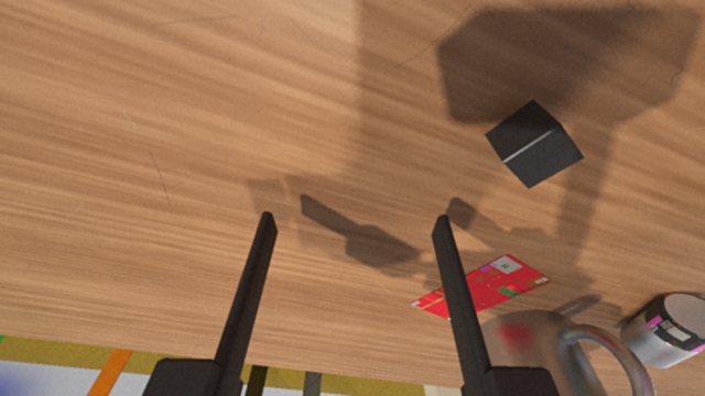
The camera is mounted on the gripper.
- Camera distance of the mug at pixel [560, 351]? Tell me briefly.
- Approximately 0.195 metres.
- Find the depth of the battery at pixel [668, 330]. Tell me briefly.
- Roughly 0.185 metres.
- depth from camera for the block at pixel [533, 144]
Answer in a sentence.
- The depth is 0.090 metres.
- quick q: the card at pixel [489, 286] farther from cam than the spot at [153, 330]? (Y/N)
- N
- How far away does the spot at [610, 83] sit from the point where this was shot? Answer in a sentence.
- The spot at [610, 83] sits about 0.095 metres away.
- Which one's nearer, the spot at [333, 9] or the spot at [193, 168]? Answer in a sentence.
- The spot at [333, 9] is closest.
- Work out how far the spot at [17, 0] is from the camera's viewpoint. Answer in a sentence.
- It's roughly 0.081 metres from the lens.
